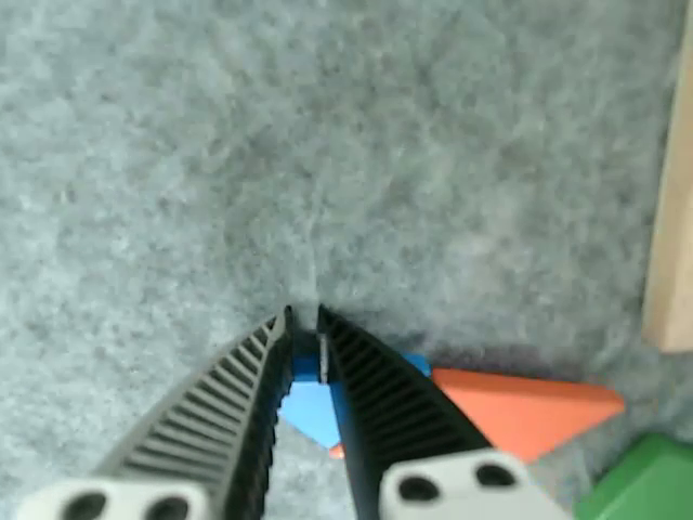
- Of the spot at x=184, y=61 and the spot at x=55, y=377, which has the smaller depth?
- the spot at x=184, y=61
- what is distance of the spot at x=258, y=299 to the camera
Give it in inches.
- approximately 4.9 inches
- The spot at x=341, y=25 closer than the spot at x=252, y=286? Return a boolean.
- true
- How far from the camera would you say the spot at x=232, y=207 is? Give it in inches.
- approximately 4.4 inches
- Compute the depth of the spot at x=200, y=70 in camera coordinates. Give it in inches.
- approximately 3.8 inches
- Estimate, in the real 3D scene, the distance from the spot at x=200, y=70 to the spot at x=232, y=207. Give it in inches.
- approximately 1.2 inches
